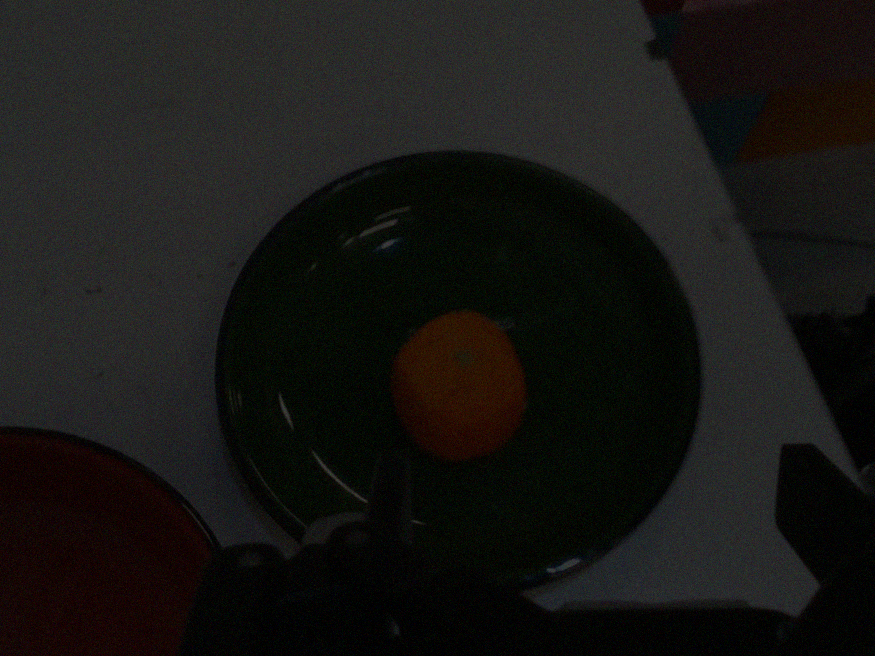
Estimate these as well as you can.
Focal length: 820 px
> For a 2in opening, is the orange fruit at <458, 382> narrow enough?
No
